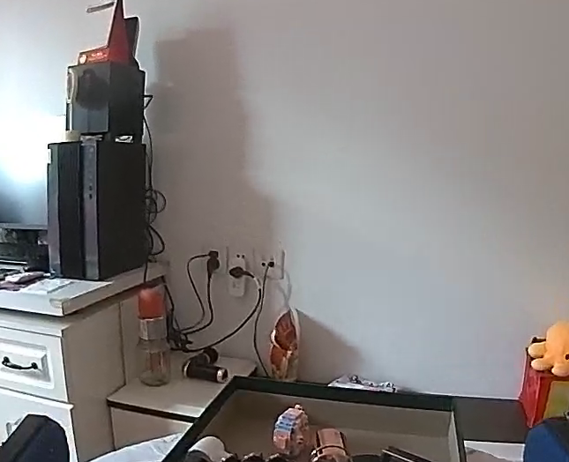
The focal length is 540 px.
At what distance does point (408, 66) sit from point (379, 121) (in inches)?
7.00

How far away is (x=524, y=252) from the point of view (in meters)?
1.398

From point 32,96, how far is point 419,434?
1.718m

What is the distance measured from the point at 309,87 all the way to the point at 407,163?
34.9 centimetres

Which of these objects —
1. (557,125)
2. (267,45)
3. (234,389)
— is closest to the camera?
(234,389)

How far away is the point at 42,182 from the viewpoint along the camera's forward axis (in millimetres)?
1584

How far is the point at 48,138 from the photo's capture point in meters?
1.578

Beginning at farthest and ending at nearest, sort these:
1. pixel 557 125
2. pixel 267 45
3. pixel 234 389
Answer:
pixel 267 45
pixel 557 125
pixel 234 389

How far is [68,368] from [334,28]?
114.9cm

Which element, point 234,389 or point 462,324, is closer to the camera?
point 234,389

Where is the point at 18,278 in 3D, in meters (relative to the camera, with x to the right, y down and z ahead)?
(-0.699, 0.115, 1.303)

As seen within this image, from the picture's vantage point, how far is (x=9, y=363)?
46.97 inches

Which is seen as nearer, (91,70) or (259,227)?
(91,70)

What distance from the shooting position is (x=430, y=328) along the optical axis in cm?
147.5

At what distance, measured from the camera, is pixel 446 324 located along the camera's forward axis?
146.3 centimetres

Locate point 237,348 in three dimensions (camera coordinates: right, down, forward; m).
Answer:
(-0.141, 0.352, 1.605)

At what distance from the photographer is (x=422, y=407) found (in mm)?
611

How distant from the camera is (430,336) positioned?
1476 millimetres

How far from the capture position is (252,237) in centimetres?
158.2

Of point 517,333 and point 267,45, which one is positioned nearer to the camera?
point 517,333

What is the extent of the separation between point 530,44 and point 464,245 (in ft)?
1.988

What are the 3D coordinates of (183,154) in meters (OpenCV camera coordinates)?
(-0.306, -0.232, 1.616)

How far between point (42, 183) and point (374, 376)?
1.169m
